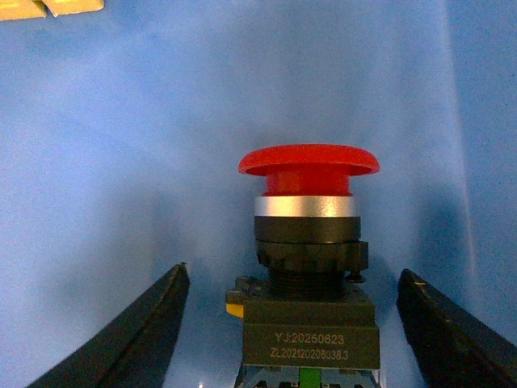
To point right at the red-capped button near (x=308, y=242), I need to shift 0.005 metres right and 0.016 metres up.
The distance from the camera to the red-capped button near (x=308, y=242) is 0.087 metres.
